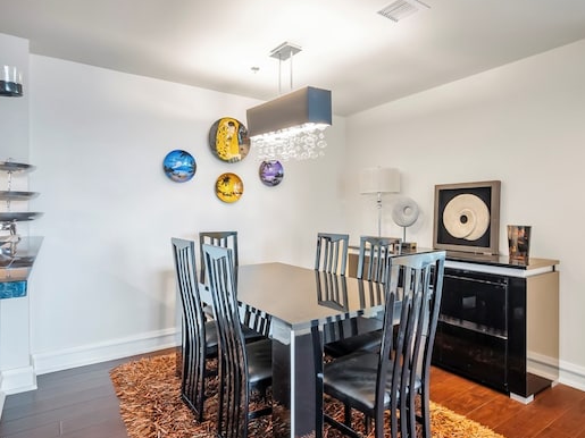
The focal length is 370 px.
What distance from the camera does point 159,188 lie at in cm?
371

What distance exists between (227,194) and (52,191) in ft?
5.15

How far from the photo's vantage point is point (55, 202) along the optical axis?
3.24 m

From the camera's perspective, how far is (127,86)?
140 inches

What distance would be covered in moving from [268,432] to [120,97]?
3072 millimetres

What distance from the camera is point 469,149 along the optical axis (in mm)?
3527

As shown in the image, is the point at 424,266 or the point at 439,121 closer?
the point at 424,266

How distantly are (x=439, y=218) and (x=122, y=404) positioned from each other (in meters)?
3.14

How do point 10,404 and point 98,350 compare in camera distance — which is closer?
point 10,404

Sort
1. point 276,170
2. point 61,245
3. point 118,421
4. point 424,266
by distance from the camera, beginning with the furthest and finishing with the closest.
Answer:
1. point 276,170
2. point 61,245
3. point 118,421
4. point 424,266

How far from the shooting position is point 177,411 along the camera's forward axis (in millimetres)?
2501

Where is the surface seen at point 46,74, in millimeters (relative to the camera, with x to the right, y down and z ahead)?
(-2043, -1204, 3194)

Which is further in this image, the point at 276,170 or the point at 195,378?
the point at 276,170

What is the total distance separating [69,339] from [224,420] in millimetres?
1785

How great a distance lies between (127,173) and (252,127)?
1.44 metres

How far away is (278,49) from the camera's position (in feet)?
9.60

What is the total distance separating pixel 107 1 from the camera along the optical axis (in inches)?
92.3

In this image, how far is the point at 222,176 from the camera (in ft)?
13.3

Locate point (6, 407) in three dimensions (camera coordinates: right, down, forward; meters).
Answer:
(-1.92, 1.27, 2.61)

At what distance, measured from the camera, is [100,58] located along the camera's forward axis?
3.21m

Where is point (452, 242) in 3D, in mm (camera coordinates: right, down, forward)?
(1564, 227, 3581)

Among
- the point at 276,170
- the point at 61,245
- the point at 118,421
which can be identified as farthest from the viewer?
the point at 276,170

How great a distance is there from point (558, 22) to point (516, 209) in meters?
1.45
